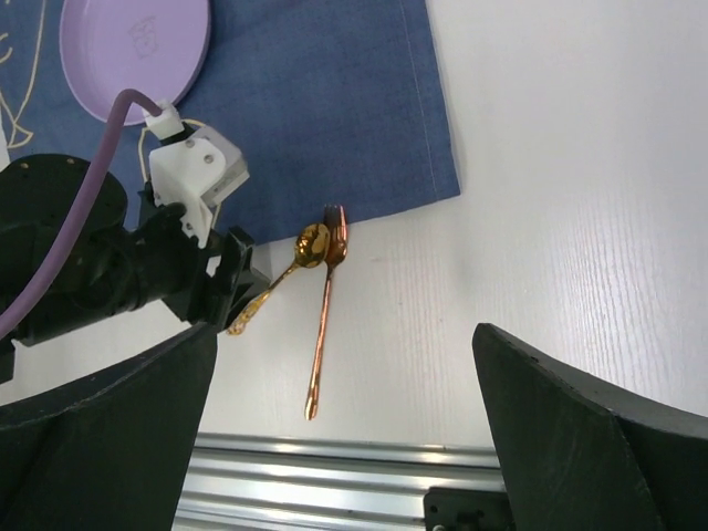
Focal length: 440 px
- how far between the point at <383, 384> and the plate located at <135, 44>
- 0.448 m
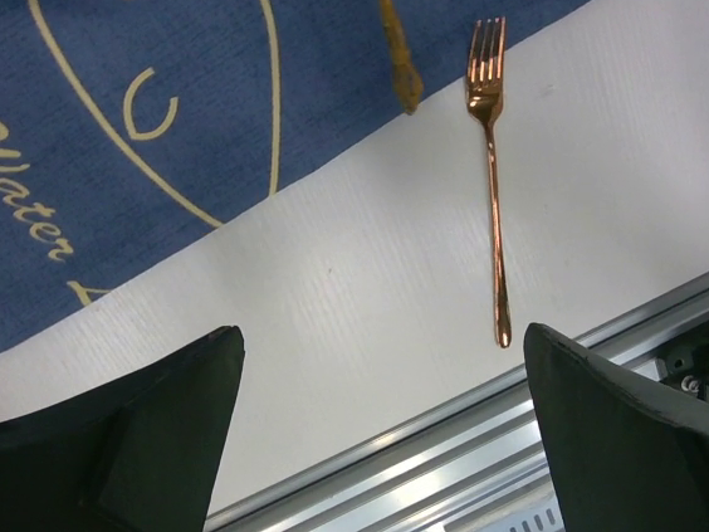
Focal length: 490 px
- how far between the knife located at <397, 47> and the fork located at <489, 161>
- 0.091 m
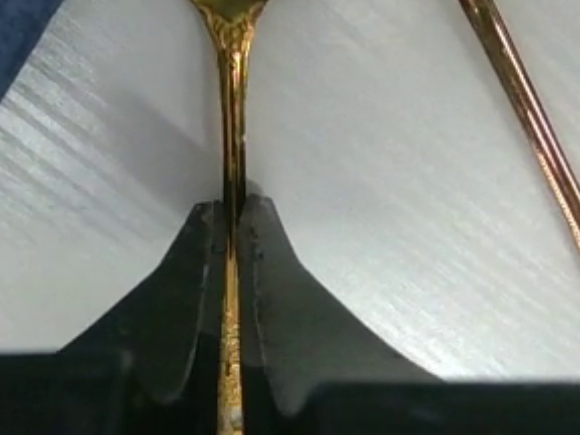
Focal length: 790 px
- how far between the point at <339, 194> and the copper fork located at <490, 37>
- 0.039 m
